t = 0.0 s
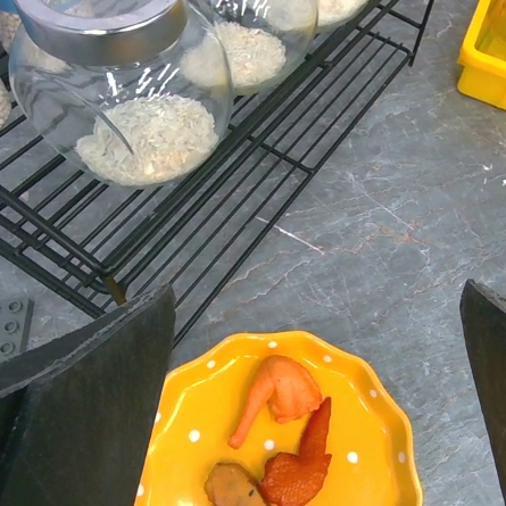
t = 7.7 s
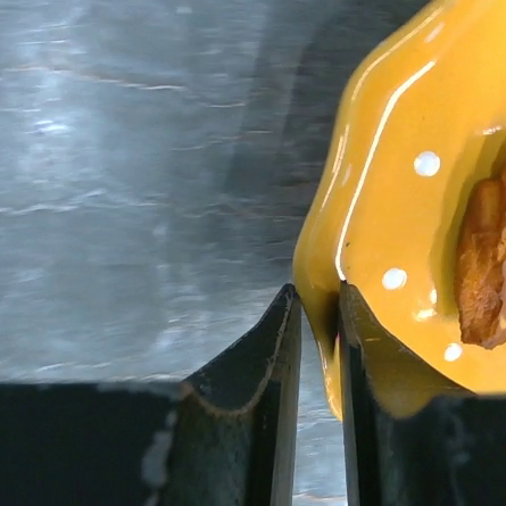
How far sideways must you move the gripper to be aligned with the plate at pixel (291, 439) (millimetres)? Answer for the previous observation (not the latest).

Probably 22 mm left.

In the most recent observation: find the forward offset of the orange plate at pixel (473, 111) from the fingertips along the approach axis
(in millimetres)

About 39 mm.

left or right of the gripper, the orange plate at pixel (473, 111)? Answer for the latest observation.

Right, I think.

